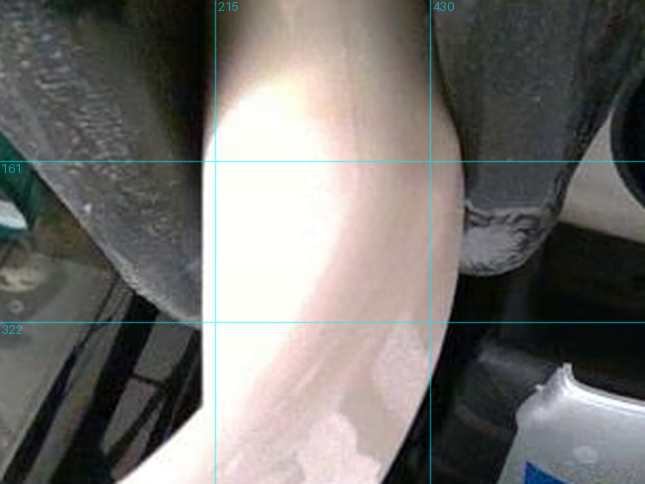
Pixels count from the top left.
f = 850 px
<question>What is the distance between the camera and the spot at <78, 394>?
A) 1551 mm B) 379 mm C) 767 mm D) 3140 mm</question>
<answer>C</answer>
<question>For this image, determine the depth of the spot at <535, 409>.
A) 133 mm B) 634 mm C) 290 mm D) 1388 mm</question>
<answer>B</answer>
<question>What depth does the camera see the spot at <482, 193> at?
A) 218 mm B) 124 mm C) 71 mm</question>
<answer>C</answer>
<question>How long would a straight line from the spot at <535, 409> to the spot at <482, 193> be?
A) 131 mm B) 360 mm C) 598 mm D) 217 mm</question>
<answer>C</answer>
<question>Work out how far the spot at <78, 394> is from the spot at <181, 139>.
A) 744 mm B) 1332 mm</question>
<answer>A</answer>
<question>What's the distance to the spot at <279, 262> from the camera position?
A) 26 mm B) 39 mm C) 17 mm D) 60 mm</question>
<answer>D</answer>
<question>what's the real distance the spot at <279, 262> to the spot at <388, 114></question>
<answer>14 mm</answer>
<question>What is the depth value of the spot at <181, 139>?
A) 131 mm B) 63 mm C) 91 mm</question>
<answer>B</answer>
